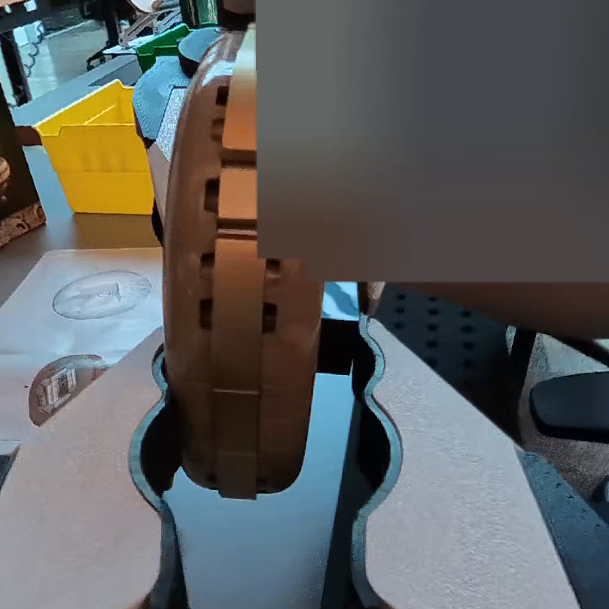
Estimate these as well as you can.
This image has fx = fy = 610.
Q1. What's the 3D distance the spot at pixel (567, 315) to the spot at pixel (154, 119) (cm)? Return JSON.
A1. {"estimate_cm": 29.7}

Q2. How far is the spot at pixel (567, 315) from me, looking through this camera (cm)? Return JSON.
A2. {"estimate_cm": 39.5}

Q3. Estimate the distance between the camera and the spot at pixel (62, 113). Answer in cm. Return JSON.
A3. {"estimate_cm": 72.1}

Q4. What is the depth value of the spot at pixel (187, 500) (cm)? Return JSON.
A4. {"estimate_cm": 33.9}

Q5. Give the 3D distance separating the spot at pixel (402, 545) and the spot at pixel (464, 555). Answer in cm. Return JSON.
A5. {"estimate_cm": 0.8}

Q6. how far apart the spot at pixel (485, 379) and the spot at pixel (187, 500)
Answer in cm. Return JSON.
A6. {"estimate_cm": 20.3}

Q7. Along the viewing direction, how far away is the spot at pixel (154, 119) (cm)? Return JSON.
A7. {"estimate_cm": 19.8}

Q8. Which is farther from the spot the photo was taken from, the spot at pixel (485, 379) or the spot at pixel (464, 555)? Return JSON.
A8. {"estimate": "spot at pixel (485, 379)"}

